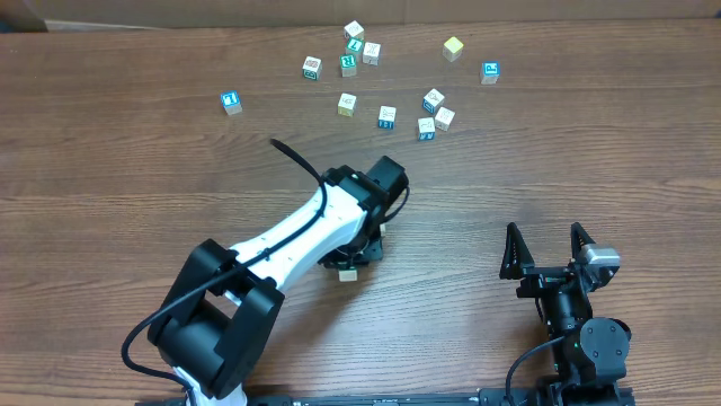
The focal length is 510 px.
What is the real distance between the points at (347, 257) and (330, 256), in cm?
2.7
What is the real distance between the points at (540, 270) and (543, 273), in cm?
0.6
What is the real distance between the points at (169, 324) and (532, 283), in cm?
45.9
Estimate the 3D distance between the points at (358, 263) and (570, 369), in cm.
32.6
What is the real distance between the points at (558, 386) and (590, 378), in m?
0.059
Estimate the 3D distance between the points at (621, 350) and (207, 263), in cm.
46.6
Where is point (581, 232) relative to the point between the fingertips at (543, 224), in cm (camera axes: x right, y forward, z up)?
5.2, -1.1, -1.1
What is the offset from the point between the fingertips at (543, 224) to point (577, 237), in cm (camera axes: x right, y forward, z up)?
5.2, 0.6, -1.9
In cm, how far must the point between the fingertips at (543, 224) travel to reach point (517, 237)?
6.1
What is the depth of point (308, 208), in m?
0.559
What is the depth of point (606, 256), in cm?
71.1
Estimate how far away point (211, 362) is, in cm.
45.8
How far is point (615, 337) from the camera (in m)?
0.592
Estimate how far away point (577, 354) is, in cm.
61.3
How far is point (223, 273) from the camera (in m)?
0.486
